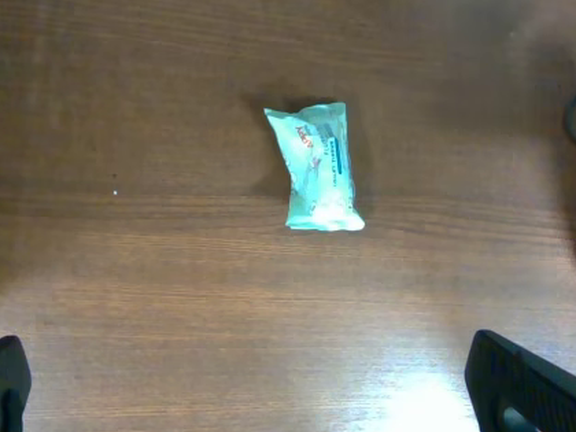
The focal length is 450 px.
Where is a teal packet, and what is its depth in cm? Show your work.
Pixel: (312, 130)
Edges: (305, 108), (324, 230)
Apparent size = √((324 - 305)² + (230 - 108)²) = 123 px
Actual size ≈ 11.4 cm
Depth = focal length · actual size / apparent size = 450 · 11.4 / 123 = 41.7 cm
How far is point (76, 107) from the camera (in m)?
0.413
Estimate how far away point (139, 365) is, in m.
0.411
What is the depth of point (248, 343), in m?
0.425
